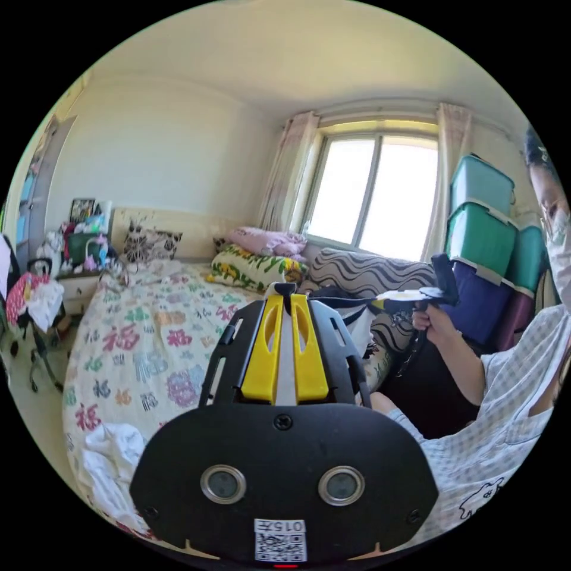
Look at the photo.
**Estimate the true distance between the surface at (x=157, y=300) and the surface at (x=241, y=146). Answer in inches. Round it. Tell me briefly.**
The Euclidean distance from the surface at (x=157, y=300) to the surface at (x=241, y=146) measures 127 in.

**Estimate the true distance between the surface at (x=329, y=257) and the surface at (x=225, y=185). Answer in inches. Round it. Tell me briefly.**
The Euclidean distance from the surface at (x=329, y=257) to the surface at (x=225, y=185) measures 97 in.

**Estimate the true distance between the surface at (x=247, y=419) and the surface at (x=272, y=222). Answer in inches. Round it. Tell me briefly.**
The Euclidean distance from the surface at (x=247, y=419) to the surface at (x=272, y=222) measures 124 in.

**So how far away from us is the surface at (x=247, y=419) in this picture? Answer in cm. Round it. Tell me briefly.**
Seen from the camera, the surface at (x=247, y=419) lies at a depth of 5 cm.

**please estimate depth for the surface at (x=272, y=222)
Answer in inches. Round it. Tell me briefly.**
Looking through the camera, the surface at (x=272, y=222) is about 114 in away.

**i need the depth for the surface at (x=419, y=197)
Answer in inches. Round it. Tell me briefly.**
Seen from the camera, the surface at (x=419, y=197) lies at a depth of 63 in.

